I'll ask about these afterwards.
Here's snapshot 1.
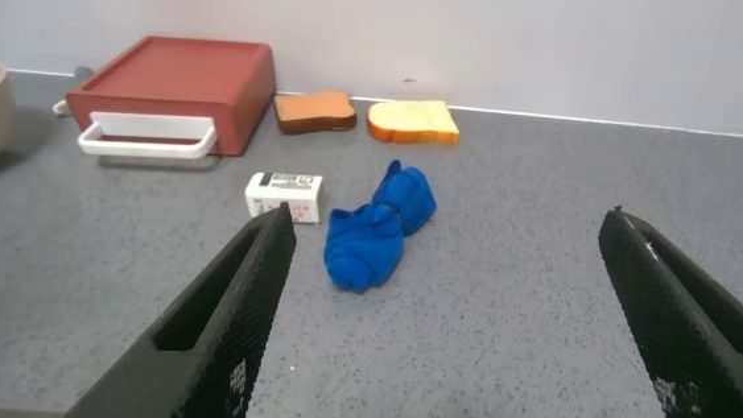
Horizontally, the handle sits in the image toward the left.
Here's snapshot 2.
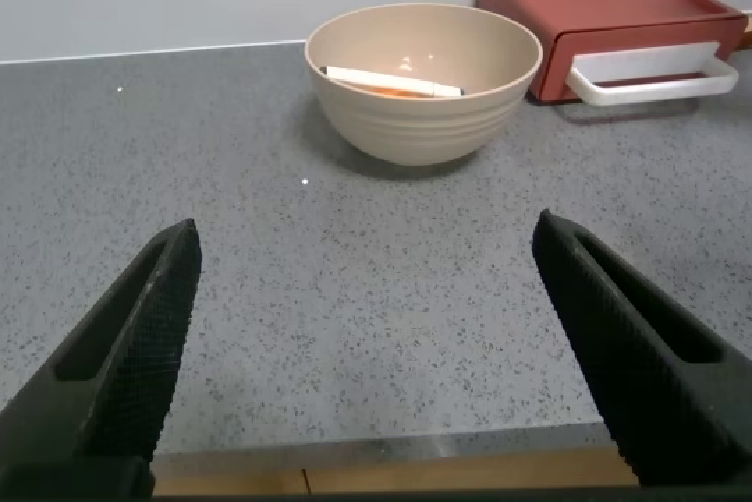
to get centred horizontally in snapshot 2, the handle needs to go left.
